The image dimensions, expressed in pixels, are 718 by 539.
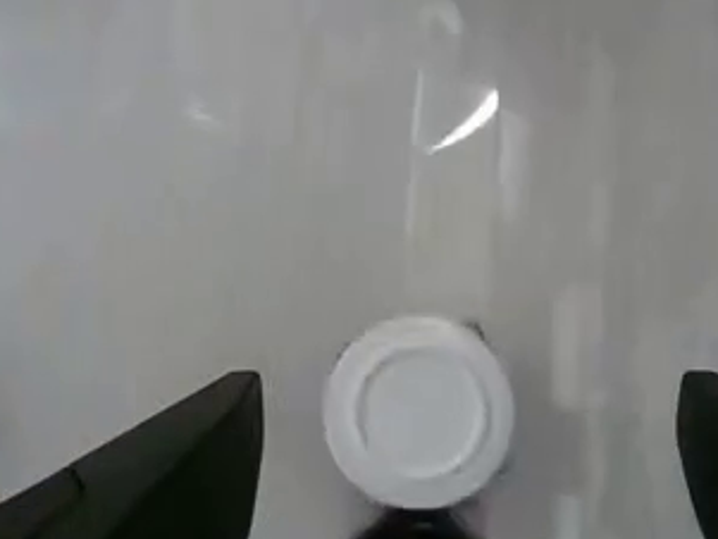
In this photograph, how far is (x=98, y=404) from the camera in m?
0.298

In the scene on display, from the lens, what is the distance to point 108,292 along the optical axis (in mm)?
304

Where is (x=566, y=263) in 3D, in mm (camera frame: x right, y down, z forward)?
(79, -2, 287)

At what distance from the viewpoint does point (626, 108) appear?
29.3 cm

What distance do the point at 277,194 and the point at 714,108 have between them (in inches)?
6.76

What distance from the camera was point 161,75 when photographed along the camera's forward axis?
1.031 feet

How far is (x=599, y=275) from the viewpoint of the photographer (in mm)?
285

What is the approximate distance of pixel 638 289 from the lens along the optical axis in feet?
0.929

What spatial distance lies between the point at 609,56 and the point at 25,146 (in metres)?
0.234

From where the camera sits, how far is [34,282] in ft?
1.009

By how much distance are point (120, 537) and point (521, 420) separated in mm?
233

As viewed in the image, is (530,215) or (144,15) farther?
(144,15)

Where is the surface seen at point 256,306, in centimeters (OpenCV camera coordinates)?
(-3.8, 1.4, 29.7)

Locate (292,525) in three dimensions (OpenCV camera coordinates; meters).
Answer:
(-0.024, 0.094, 0.285)

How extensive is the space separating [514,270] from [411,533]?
131mm

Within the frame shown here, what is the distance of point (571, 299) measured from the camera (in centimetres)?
28.5

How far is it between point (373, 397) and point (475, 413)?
24 mm

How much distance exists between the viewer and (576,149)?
0.961ft

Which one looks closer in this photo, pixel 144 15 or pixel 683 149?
pixel 683 149

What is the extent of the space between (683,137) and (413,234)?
0.362ft

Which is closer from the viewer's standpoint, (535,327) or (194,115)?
(535,327)
